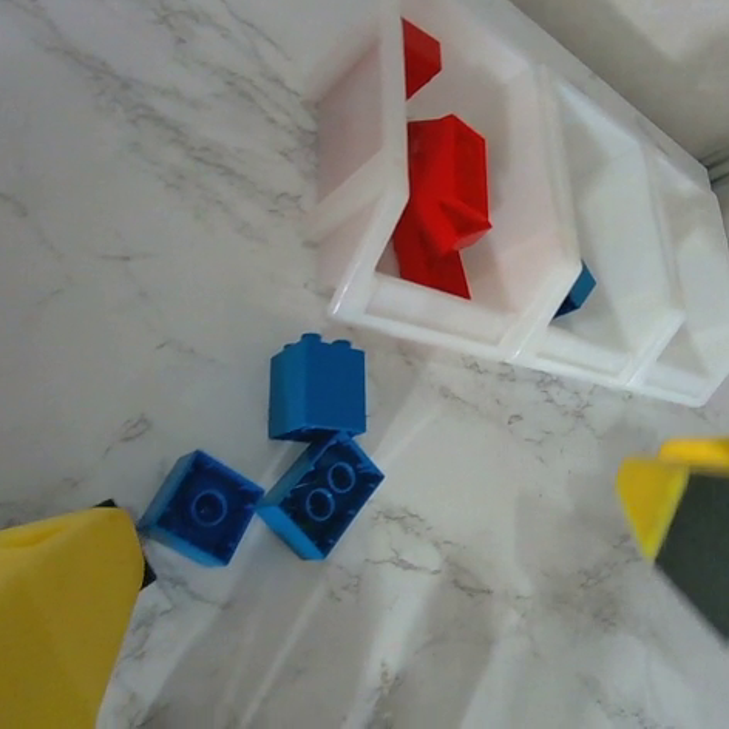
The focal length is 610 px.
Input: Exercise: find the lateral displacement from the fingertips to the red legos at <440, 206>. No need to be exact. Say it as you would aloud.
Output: left three millimetres
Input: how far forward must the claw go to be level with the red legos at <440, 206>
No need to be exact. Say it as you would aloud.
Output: two hundred forty millimetres
